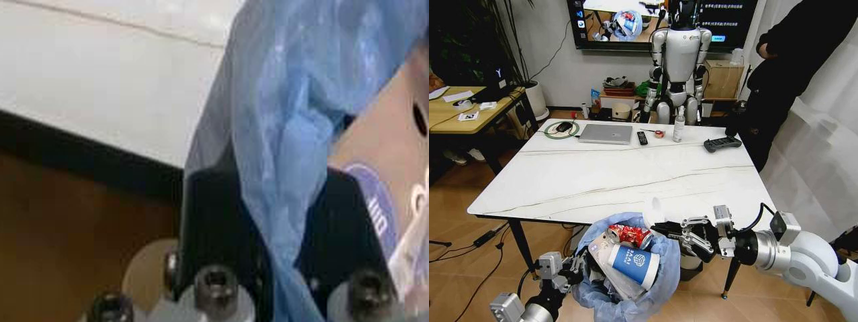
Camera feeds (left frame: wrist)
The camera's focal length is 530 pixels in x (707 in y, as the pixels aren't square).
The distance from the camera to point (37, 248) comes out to 114.0cm.
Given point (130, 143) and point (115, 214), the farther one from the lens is point (115, 214).
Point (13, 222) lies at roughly 114.8cm from the camera.
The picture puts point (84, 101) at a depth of 32.9cm.
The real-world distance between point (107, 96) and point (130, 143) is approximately 3.2cm.
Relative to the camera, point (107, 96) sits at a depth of 33.9cm.
